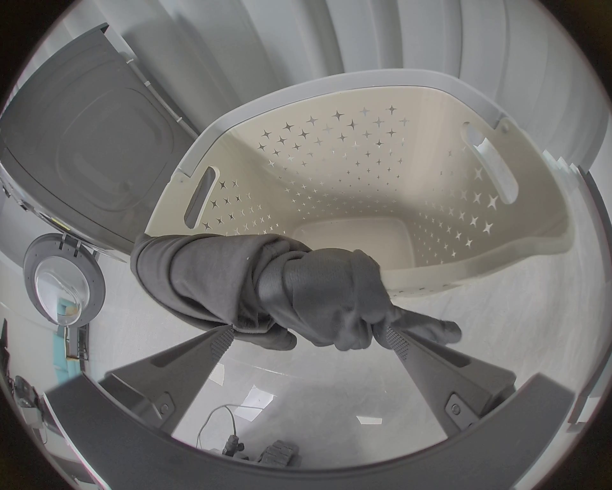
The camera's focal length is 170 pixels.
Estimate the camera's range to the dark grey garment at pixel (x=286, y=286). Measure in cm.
9.9
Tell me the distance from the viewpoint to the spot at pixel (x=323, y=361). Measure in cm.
34.2
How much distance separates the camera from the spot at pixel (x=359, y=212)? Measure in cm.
42.8
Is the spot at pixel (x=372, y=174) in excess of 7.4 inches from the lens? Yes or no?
yes
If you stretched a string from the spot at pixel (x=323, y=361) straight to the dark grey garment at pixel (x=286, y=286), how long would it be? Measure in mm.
355
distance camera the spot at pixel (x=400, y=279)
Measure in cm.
9.0
